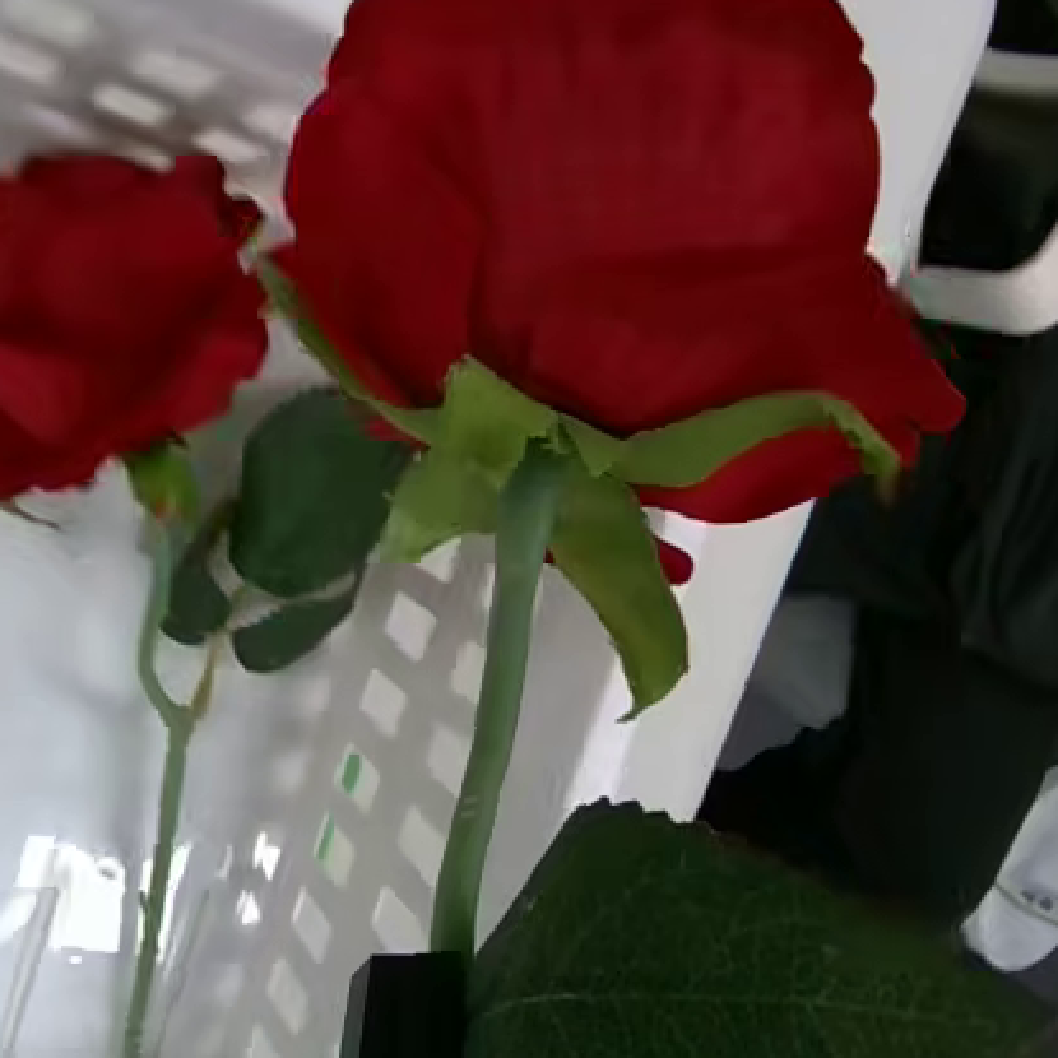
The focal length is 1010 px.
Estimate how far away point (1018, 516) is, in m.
0.78
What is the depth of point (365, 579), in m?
0.33
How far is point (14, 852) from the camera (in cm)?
29.3
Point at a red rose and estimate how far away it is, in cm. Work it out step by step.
Pixel: (77, 319)
Edges: (85, 158), (105, 461)
Size in pixels = √((105 − 85)² + (461 − 158)²) = 304 px
Real size ≈ 6.4 cm
Distance from the camera = focal length × real size / size in pixels = 1010 × 6.4 / 304 = 21.3 cm
